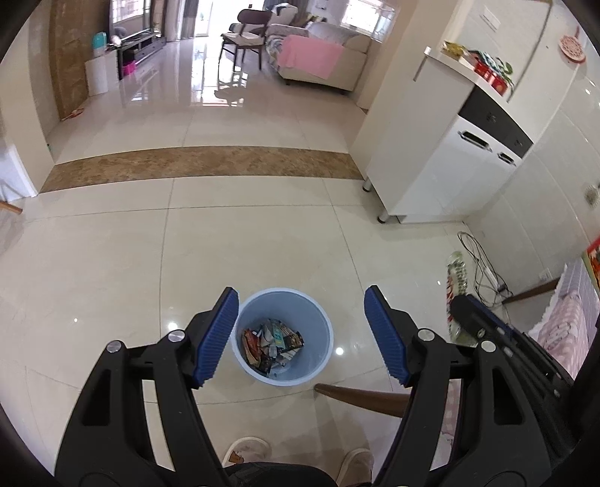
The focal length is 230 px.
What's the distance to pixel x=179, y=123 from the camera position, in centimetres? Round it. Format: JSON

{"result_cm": 126}

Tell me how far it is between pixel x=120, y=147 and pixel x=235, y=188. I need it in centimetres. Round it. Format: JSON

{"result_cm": 86}

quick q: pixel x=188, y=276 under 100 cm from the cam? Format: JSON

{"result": true}

